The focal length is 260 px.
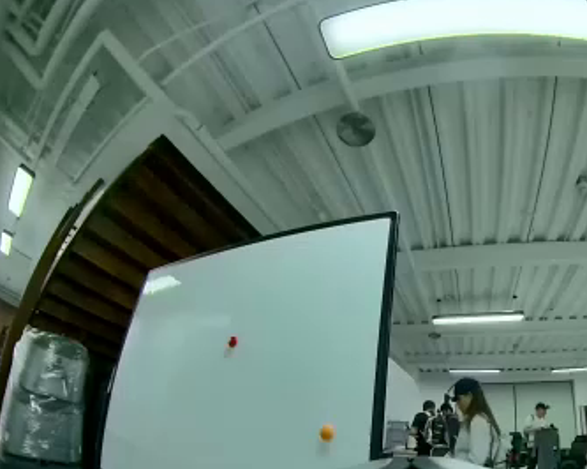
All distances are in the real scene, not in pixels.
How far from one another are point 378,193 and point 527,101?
1.257m

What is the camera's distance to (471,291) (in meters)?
2.613

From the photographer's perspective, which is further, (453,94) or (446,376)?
(446,376)

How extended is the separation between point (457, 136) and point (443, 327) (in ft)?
8.670

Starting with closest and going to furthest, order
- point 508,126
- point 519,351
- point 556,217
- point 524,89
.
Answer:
1. point 524,89
2. point 508,126
3. point 556,217
4. point 519,351

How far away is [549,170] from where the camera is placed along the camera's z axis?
1.363m

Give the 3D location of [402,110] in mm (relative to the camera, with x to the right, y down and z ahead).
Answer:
(607, -803, 1582)

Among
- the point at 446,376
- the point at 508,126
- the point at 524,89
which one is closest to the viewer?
the point at 524,89

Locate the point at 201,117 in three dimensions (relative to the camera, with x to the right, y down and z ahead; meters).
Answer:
(-0.677, -0.843, 2.055)

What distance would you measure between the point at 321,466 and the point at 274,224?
6.902ft

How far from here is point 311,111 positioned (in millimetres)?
1618

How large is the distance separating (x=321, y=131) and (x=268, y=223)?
87.3cm

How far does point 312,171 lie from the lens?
217.4 cm

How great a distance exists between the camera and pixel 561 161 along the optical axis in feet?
4.200

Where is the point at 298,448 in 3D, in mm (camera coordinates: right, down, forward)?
(-21, 404, 422)

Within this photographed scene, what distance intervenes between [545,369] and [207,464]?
4935mm

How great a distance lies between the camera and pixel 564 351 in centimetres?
245.6

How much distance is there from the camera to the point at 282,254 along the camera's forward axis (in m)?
0.799

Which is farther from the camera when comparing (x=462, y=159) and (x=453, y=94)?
(x=462, y=159)

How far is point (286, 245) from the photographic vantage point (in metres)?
0.814

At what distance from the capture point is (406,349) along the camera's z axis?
3.612 meters

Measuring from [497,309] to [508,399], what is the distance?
2.000 metres

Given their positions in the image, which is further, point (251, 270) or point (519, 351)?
point (519, 351)
